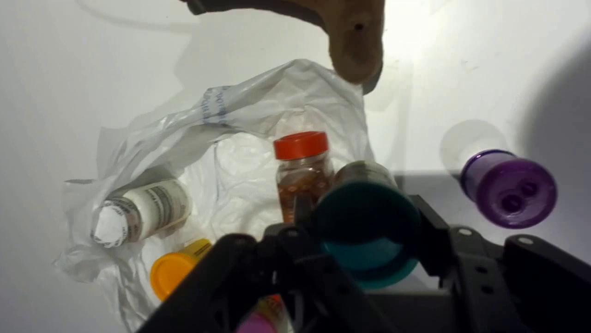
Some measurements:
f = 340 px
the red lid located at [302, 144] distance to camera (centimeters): 25.8
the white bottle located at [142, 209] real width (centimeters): 4.3
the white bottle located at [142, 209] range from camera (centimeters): 27.8
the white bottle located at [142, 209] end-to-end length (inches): 3.3
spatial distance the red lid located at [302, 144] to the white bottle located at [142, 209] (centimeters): 14.2
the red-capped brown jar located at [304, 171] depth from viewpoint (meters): 0.261
